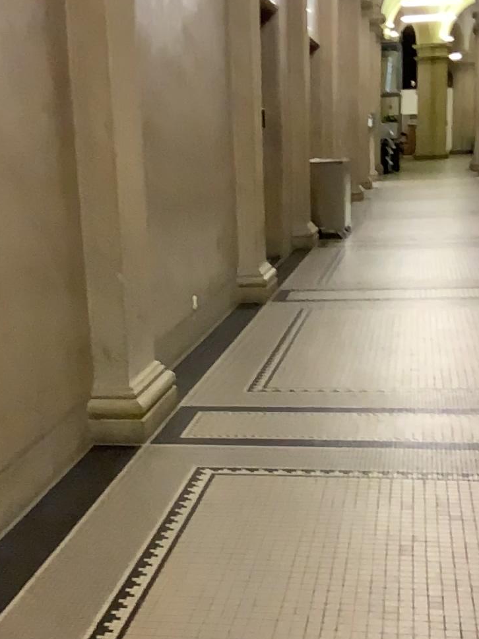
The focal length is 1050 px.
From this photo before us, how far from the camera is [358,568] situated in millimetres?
3446

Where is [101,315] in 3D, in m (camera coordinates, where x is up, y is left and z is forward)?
(0.02, 0.65, 4.90)

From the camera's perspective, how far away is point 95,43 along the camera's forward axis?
4.75m

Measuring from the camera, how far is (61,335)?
4.69m

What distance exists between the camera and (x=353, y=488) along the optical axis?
4.21 m

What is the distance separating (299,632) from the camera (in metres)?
3.01

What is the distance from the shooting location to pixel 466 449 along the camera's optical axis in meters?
4.61

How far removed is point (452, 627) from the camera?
299 centimetres

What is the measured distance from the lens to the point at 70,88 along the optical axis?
4711mm

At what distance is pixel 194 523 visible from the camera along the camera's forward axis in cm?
391
